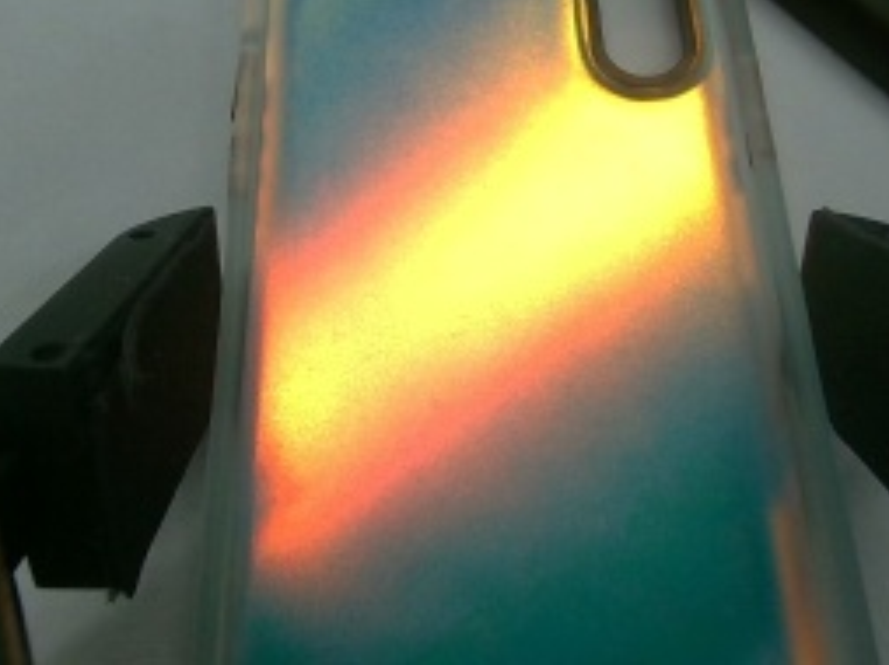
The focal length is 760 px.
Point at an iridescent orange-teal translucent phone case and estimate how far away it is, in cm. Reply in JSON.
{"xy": [512, 299], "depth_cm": 9.0}
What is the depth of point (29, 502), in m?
0.065
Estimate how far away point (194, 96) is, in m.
0.118
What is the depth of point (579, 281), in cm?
9.0
